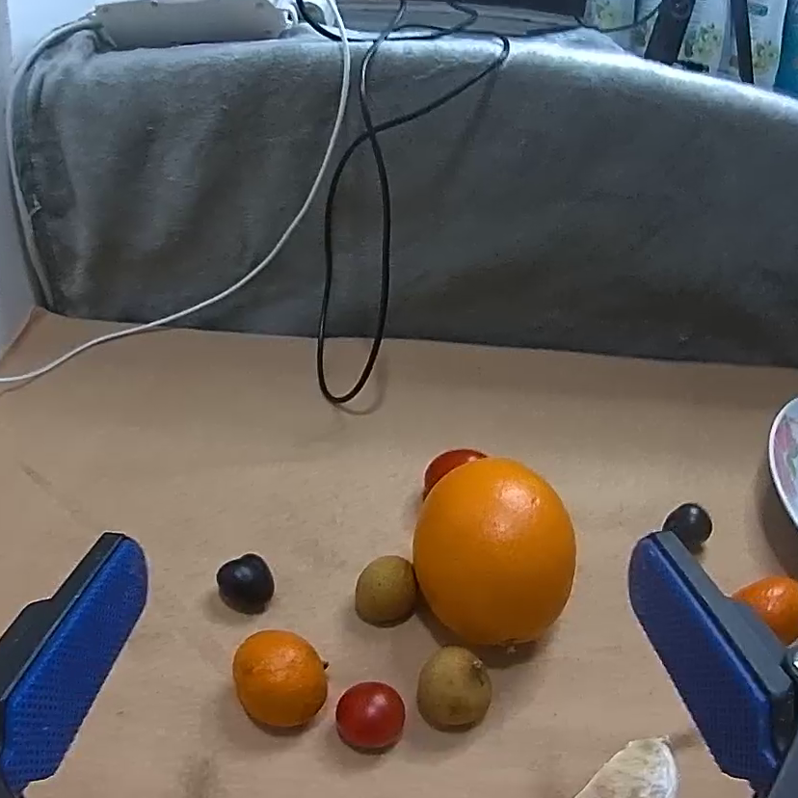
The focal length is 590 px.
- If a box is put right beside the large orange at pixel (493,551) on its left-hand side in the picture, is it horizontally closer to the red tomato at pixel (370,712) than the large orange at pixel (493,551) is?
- Yes
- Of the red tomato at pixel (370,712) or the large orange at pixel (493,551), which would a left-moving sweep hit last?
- The red tomato
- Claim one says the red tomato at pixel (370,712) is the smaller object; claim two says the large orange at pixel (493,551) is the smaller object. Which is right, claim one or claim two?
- Claim one
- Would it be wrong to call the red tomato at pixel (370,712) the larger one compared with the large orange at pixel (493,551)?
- Yes
